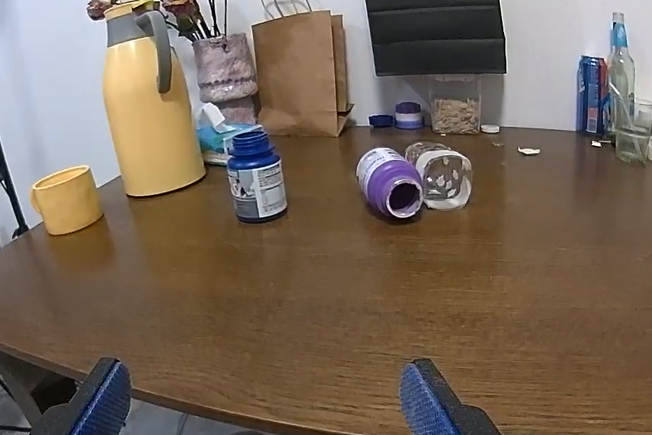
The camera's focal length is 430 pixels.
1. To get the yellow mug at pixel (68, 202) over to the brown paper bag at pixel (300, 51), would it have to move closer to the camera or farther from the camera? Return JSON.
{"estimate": "farther"}
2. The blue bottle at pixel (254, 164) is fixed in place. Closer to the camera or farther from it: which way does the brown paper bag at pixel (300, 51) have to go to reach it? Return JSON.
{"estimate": "closer"}
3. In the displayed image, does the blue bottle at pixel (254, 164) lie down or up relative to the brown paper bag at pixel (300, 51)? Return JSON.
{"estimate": "down"}
